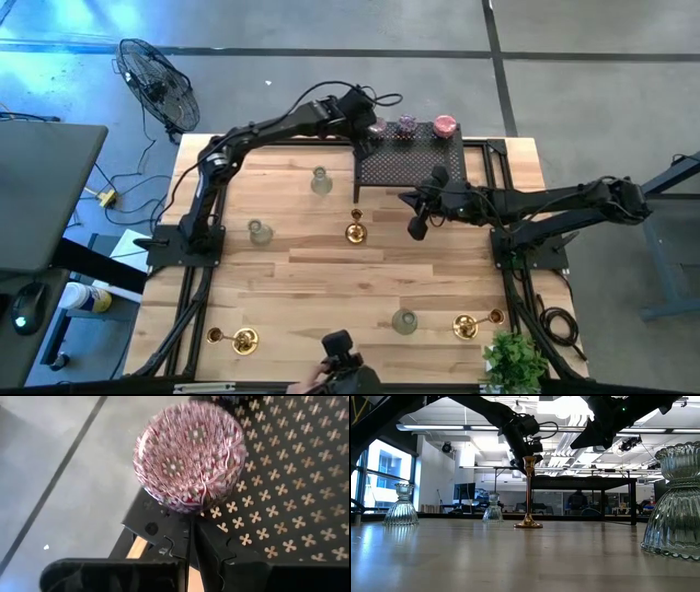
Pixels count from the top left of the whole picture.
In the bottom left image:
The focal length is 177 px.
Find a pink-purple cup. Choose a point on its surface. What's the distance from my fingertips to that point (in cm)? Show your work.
Where the fingertips would meet: at (192, 526), depth ≈ 11.0 cm
Pink-purple cup: at (188, 456), depth ≈ 8.0 cm
Ahead = object depth − fingertip depth = 8.0 − 11.0 = -3.0 cm
Right of the fingertips ≈ -0.5 cm
Down from the fingertips ≈ -3.7 cm
Straight-line distance = √(ahead² + right² + down²) = √((-3.0)² + (-0.5)² + (-3.7)²) = 4.8 cm
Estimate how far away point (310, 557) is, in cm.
9.0
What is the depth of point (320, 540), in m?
0.09
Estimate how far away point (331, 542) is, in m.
0.09
